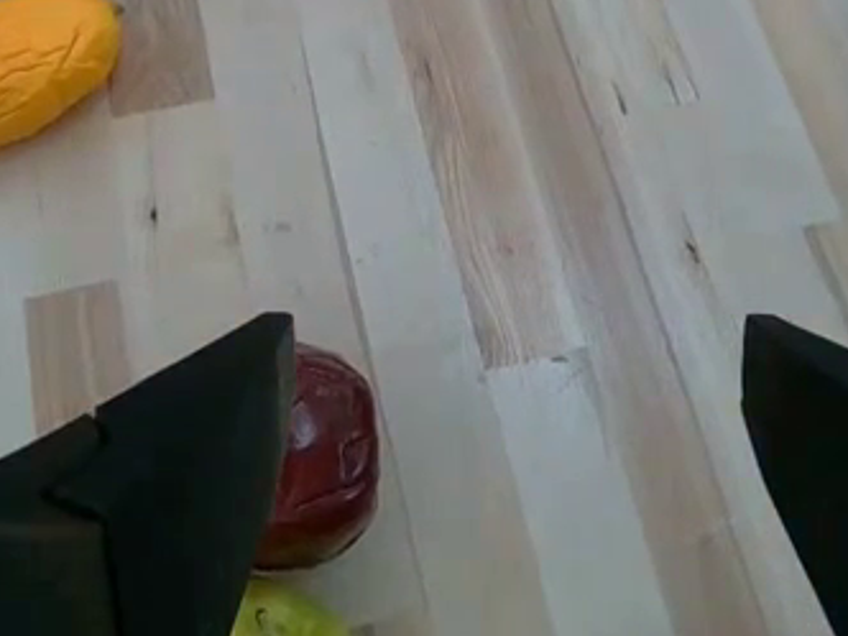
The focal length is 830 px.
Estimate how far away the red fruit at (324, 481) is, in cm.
26.3
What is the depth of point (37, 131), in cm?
35.2
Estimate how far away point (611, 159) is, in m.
0.38
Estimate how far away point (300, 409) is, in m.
0.27
